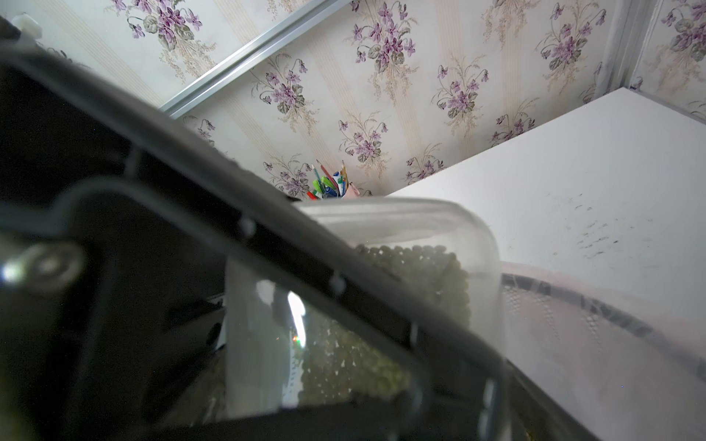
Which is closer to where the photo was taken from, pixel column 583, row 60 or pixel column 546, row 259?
It's pixel column 546, row 259.

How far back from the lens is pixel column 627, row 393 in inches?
It's roughly 5.0 inches from the lens.

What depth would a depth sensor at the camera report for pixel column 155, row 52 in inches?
That's 17.4 inches.

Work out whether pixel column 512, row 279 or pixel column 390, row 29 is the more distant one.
Pixel column 390, row 29 is further.

